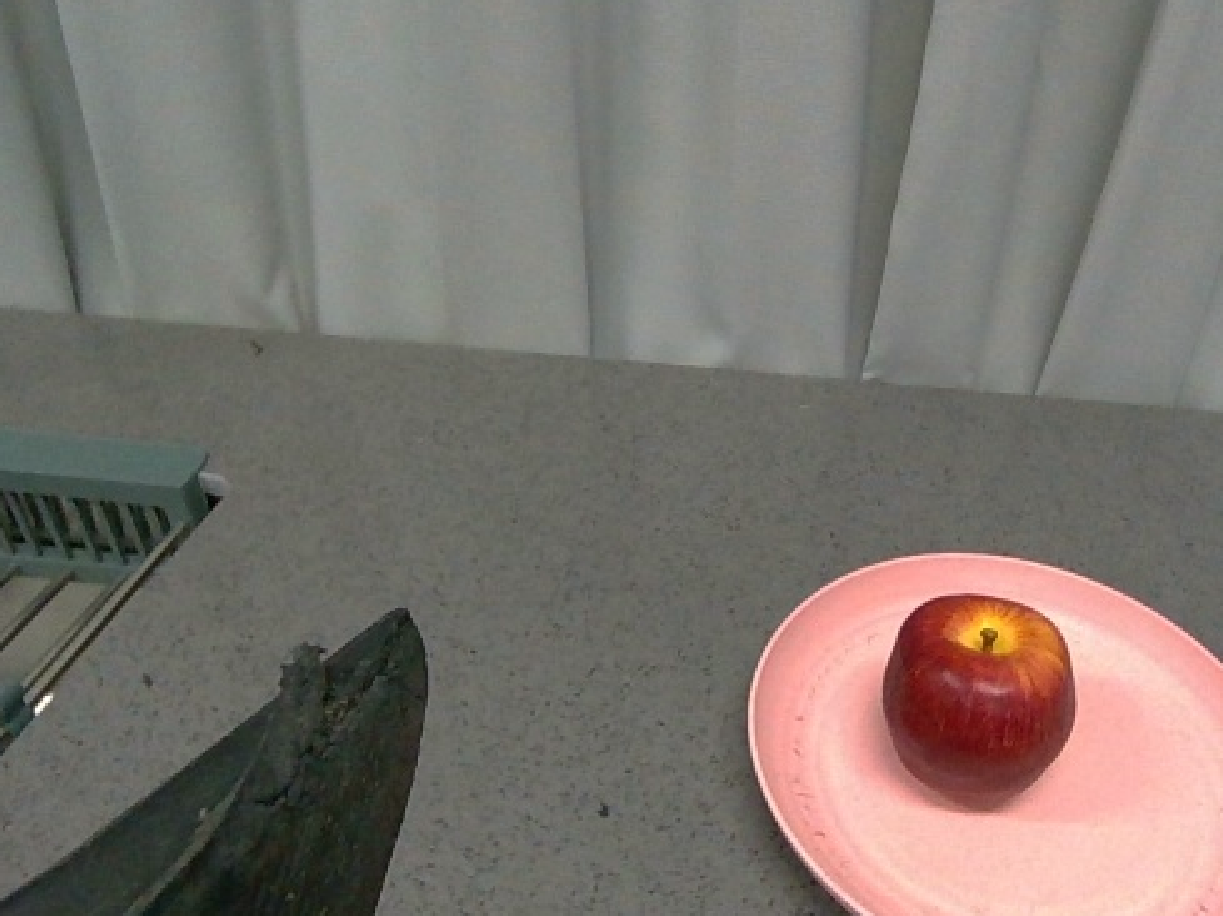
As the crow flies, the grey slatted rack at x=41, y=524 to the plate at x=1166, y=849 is 66 cm.
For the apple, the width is 7 cm.
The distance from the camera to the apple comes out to 38 cm.
